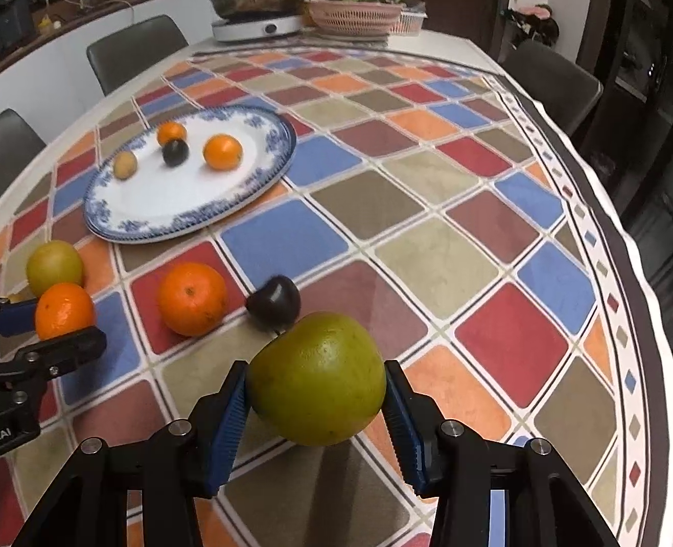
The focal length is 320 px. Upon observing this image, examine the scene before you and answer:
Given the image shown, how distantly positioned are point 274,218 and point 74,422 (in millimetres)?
201

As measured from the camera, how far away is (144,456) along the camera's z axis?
0.201 ft

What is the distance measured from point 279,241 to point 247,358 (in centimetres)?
8.6

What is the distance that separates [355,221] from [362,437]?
14.6 cm

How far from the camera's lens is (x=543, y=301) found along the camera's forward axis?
0.192 metres

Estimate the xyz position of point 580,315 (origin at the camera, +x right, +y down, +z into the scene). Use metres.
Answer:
(0.187, 0.029, 0.185)

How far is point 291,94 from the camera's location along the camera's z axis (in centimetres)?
37.2

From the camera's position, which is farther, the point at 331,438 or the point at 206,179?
the point at 206,179

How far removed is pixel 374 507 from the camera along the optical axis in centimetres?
11.9

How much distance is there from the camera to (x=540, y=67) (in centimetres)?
50.1

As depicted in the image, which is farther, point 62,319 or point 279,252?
point 279,252

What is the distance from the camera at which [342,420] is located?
8.9cm

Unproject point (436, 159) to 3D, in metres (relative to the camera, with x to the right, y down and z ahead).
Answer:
(0.099, -0.112, 0.284)

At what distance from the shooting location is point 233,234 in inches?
8.53

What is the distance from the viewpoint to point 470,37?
5.369 ft

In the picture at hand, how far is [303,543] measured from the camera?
0.107 m

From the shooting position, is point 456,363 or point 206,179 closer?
point 456,363

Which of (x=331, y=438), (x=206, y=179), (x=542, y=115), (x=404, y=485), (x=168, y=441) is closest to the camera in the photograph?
(x=168, y=441)

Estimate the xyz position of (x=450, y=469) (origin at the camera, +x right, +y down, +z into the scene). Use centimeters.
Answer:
(2.8, 4.6, 6.1)

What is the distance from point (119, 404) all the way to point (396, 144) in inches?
12.50

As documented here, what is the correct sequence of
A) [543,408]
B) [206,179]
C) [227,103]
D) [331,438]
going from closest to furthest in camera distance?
[331,438] < [543,408] < [206,179] < [227,103]

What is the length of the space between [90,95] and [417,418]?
1382 millimetres

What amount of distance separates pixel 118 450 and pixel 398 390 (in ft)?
0.284
